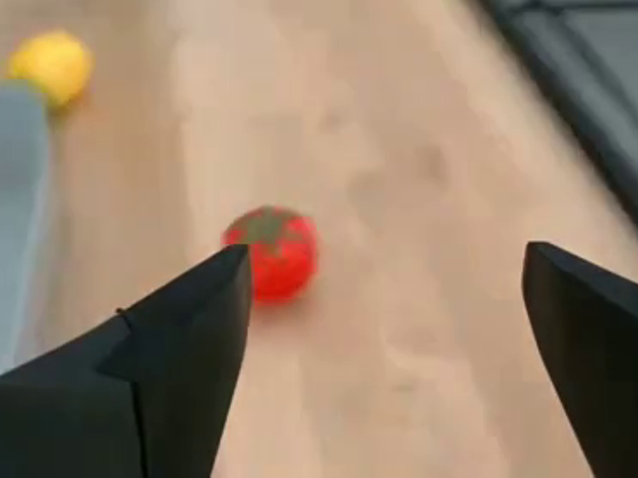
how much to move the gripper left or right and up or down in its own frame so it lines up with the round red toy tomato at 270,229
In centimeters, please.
It's 4.4 centimeters to the left and 7.6 centimeters down.
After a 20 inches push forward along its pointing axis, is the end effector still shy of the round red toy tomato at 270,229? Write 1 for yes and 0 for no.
0
